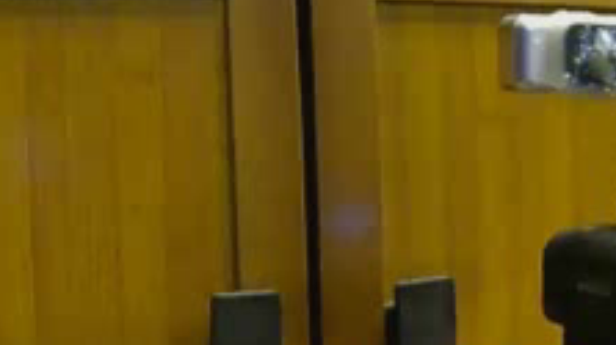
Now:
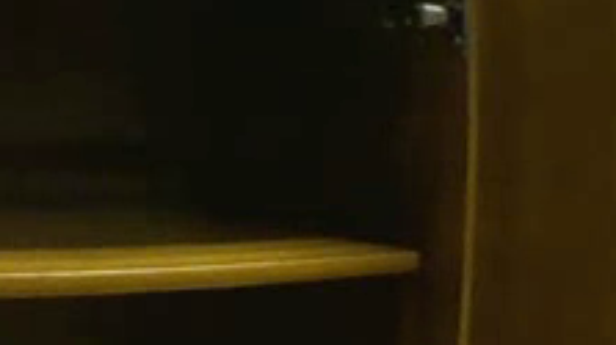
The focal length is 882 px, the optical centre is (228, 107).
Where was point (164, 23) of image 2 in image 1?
hidden
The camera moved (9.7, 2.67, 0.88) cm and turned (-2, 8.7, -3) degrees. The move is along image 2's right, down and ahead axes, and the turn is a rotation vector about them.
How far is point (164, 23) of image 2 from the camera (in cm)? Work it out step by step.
Same point in image 1: hidden, so can't triangulate
Estimated depth ≈ 77.7 cm
